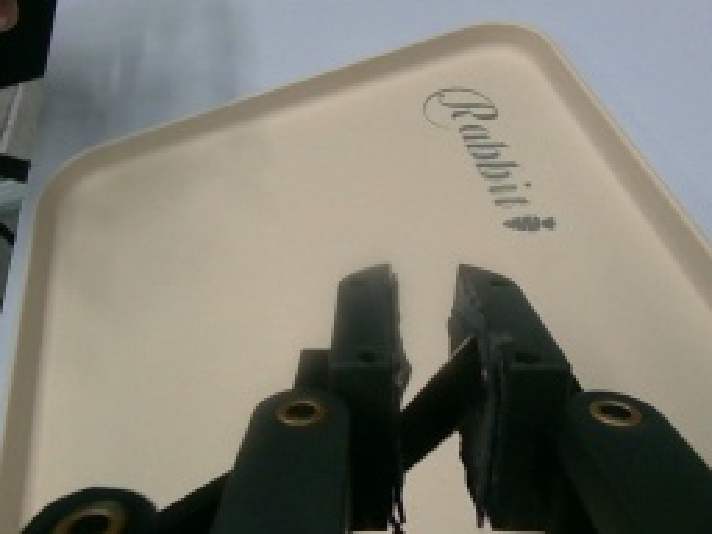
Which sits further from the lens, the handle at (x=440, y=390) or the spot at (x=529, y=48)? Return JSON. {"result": "spot at (x=529, y=48)"}
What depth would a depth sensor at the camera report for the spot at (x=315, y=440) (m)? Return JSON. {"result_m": 0.068}
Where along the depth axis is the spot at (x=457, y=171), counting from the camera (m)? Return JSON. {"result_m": 0.269}
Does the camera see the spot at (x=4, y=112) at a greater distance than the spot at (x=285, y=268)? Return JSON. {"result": true}
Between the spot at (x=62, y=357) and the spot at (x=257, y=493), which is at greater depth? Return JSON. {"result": "spot at (x=62, y=357)"}
